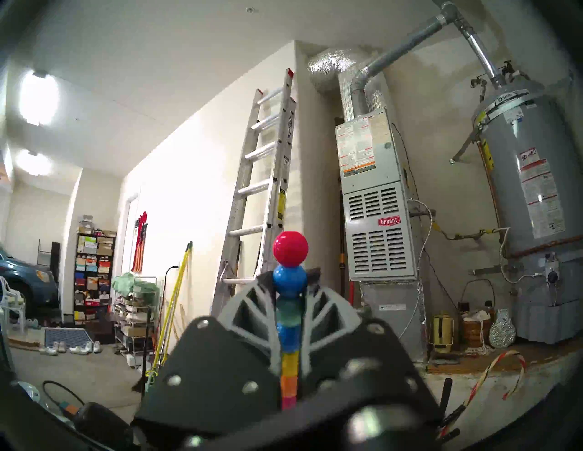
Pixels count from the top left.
Tell me whether the point at [149, 177] is closer to the camera than the point at [304, 135]. Answer yes or no. Answer: No
Need to know the nearer one: the point at [338, 104] or the point at [124, 144]. Answer: point at [338, 104]
Find the distance between the point at [297, 156] and the camera. Measure in feet. Round it. Digits only. Answer: 5
Depth reading at the point at [451, 152], in feet? Round it. Digits only. Answer: 5
So how far away from us is the point at [112, 404] in this picture, in feet? Round it. Digits only. Answer: 4
what's the real distance the point at [304, 135] to the point at [149, 177]
Measure in feet. Round it. Digits only. Answer: 10
